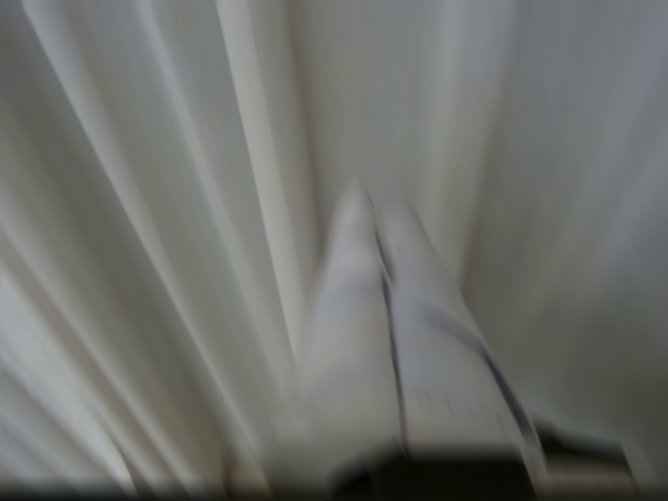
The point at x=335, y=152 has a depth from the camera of 54 cm.
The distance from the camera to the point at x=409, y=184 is 57 cm.
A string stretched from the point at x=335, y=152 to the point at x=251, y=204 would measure 13 cm.
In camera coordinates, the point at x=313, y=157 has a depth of 54 cm.
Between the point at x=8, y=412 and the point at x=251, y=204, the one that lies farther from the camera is the point at x=8, y=412.
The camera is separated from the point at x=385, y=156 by 54 cm.
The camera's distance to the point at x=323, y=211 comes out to 58 cm.
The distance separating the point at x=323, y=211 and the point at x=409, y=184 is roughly 11 cm.
